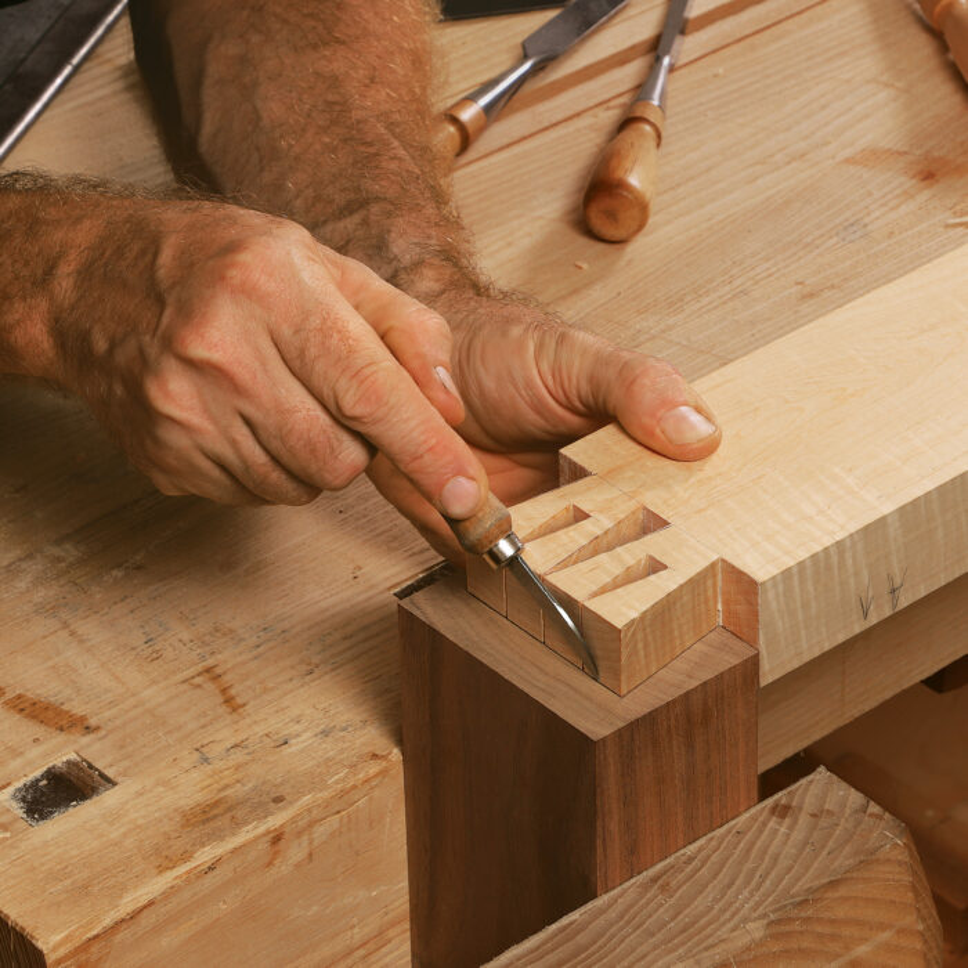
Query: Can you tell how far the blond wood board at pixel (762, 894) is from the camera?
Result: 23.8 in
